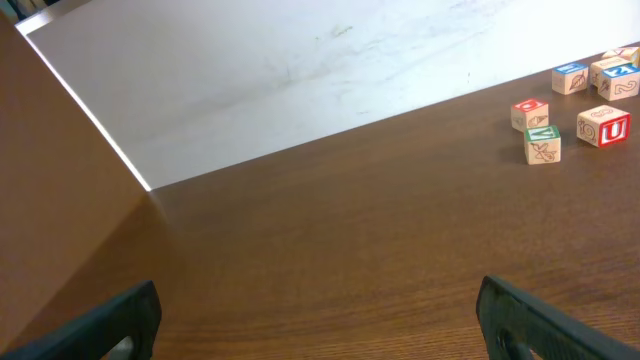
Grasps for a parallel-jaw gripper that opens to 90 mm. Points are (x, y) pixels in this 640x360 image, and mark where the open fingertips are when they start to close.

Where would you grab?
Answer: [[515, 154], [570, 148]]

